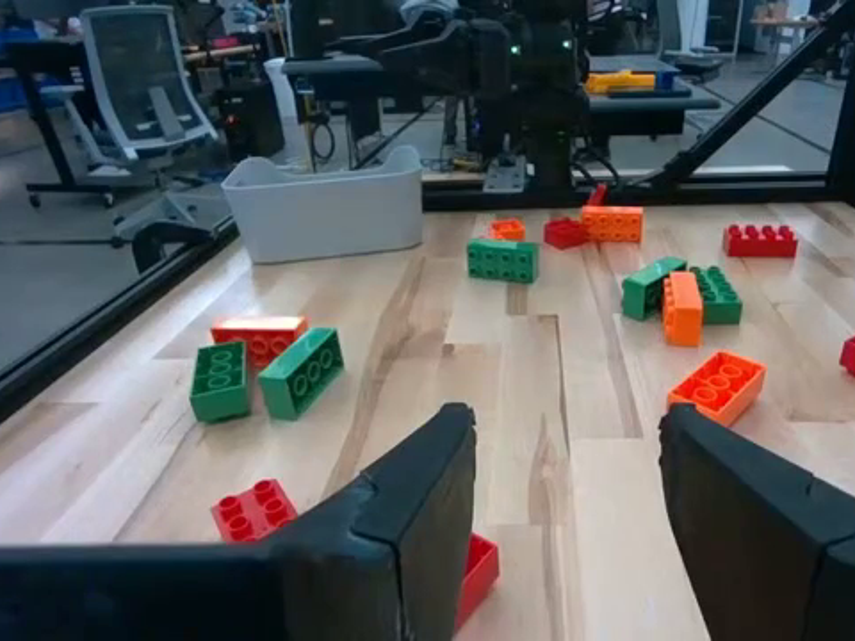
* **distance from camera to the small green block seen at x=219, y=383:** 36.0 centimetres.
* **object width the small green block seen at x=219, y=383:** 3.4 centimetres.
